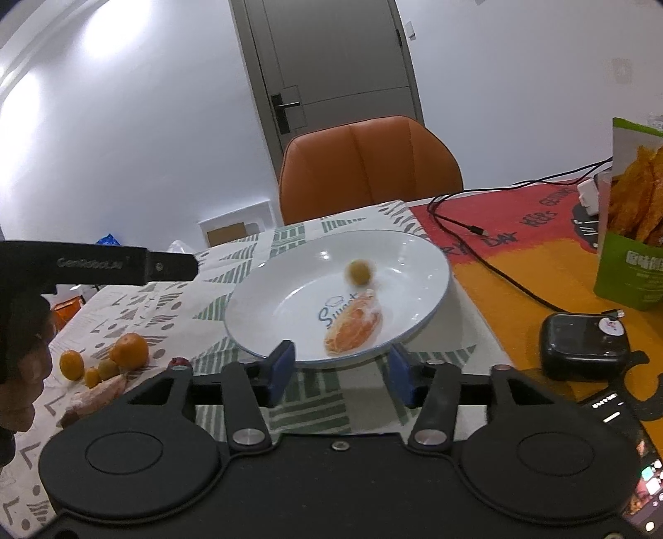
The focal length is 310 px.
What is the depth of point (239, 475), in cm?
4.5
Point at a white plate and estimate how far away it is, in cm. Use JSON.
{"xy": [293, 296], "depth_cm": 32.8}
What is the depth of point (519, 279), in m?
0.28
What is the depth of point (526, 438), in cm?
5.0
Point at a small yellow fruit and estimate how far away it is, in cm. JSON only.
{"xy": [93, 379], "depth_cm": 25.3}
